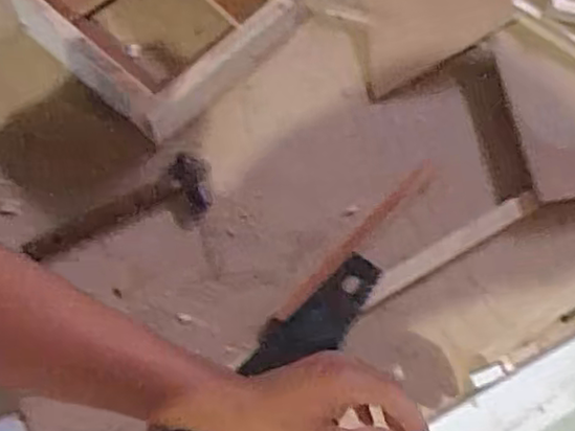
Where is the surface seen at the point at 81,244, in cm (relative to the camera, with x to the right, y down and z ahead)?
(-20.5, 2.8, 69.8)

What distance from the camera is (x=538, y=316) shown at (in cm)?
69.8

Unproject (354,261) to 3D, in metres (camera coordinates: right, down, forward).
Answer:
(0.067, 0.045, 0.694)

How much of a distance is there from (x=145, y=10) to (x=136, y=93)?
0.496 feet

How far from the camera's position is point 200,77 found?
69.3cm

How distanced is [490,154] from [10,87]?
50.6 cm

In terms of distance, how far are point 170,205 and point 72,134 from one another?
125 mm

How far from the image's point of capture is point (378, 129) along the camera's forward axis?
749 mm

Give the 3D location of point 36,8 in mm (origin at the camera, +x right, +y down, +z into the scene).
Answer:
(-257, -212, 712)

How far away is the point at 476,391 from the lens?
2.140ft

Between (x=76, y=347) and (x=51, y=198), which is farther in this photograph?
(x=51, y=198)

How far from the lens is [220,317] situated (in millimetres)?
684

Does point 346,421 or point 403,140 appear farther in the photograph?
point 403,140

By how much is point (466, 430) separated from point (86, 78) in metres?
0.501

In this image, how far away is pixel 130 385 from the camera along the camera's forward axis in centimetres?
46.7

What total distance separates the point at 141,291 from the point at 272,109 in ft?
0.768

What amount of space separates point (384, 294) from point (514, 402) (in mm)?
154

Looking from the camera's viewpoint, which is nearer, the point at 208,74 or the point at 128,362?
the point at 128,362

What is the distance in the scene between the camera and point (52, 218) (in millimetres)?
705

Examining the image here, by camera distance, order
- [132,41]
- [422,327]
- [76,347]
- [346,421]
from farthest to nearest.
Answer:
[132,41] > [422,327] > [346,421] > [76,347]

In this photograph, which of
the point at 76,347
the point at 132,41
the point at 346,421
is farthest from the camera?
the point at 132,41

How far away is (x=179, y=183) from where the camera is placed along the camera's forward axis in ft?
2.349

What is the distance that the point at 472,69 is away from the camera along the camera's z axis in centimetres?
74.7
